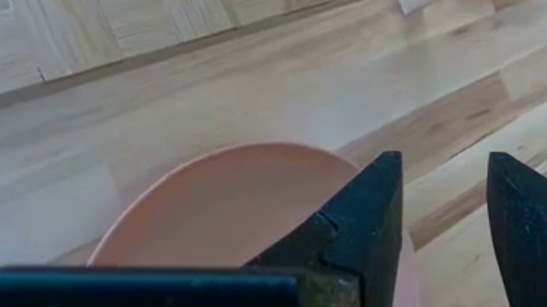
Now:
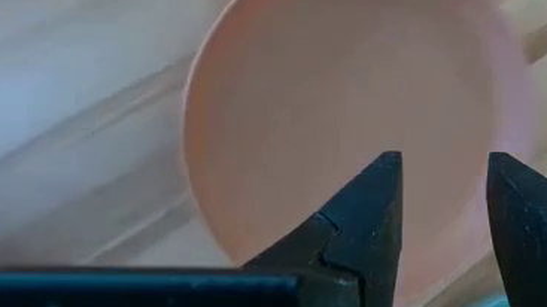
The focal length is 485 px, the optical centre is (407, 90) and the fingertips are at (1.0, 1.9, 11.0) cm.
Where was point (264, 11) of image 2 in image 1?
[173, 202]
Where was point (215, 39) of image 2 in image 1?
[128, 219]
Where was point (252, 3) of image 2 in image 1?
[167, 192]
